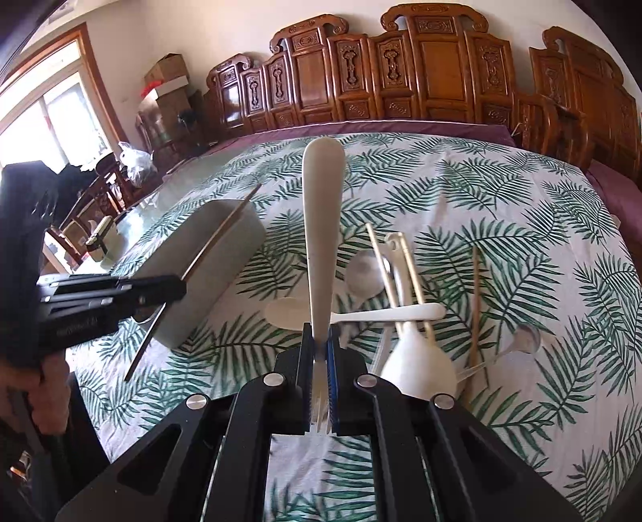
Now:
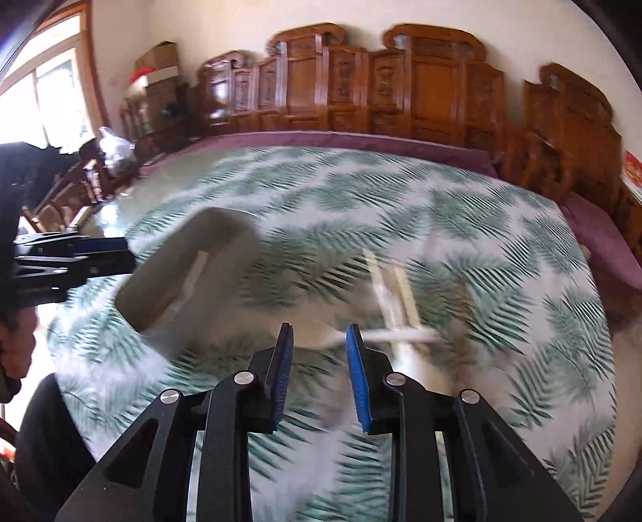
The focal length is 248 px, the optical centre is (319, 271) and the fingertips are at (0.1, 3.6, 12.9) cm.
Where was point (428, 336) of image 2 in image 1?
[433, 315]
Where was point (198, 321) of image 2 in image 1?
[198, 310]
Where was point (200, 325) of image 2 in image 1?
[200, 314]
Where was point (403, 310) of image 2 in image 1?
[408, 285]
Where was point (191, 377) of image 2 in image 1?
[188, 364]
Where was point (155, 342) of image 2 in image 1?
[158, 333]
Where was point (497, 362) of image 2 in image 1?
[521, 344]
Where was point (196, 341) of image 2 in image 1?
[196, 330]
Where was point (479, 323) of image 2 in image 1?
[499, 297]
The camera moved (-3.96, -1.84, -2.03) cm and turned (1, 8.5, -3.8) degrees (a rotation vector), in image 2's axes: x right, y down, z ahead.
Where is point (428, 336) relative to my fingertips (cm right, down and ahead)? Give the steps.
Match in image 1: (433, 315)
Lens distortion: small
With the camera's turn undone = (433, 315) rotated by (-1, -8.5, 3.8) degrees = (388, 323)
Parallax in x = 388 - 428 = -40 px
Pixels from centre = 388 - 319 = 69 px
Depth = (focal length * move right - pixels from centre * move ahead) / parallax = (248 * (-3.96) - 69 * (-2.03)) / (-40) = (-982.08 - (-140.07)) / (-40) = -842.01 / (-40) = 21.1 cm
Right of the camera: about 10.2 cm
Down from the camera: about 6.1 cm
From the fingertips = (right, down, depth) - fingertips = (10.2, 6.1, 21.1) - (0.1, 3.6, 12.9) = (10.1, 2.5, 8.2) cm
Between the fingers? no
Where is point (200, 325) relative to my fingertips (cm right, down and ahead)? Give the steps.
Match in image 1: (200, 314)
Lens distortion: noticeable, but triangulation still works here
With the camera's turn undone = (200, 314) rotated by (-1, -8.5, 3.8) degrees = (147, 313)
Parallax in x = 147 - 200 = -53 px
Pixels from centre = 147 - 319 = -172 px
Depth = (focal length * move right - pixels from centre * move ahead) / parallax = (248 * (-3.96) - (-172) * (-2.03)) / (-53) = (-982.08 - 349.16) / (-53) = -1331.24 / (-53) = 25.1 cm
Right of the camera: about -13.5 cm
Down from the camera: about 6.1 cm
From the fingertips = (right, down, depth) - fingertips = (-13.5, 6.1, 25.1) - (0.1, 3.6, 12.9) = (-13.6, 2.5, 12.2) cm
Between the fingers? no
